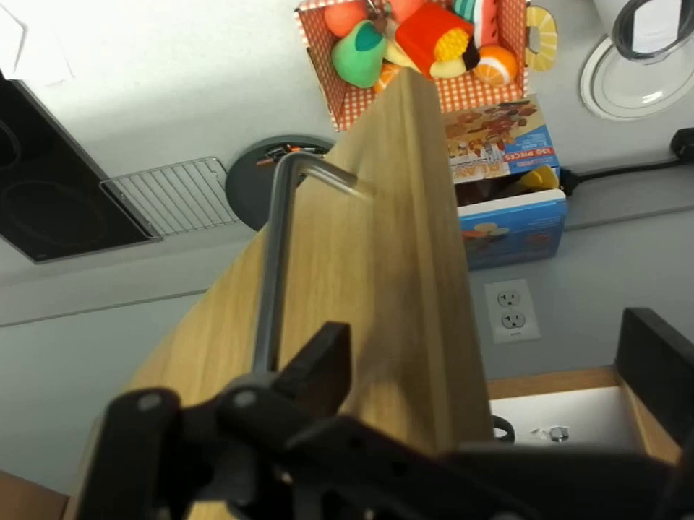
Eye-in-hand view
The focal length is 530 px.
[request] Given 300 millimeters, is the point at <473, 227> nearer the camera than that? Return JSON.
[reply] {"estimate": false}
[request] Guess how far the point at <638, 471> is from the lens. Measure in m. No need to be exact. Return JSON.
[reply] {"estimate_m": 0.09}
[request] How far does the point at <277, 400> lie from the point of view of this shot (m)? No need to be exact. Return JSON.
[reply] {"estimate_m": 0.11}
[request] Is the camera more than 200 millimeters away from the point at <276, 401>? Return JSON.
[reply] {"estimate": false}
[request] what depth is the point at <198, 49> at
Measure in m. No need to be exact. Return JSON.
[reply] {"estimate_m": 0.76}
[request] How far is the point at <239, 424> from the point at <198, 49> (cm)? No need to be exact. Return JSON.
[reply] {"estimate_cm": 75}
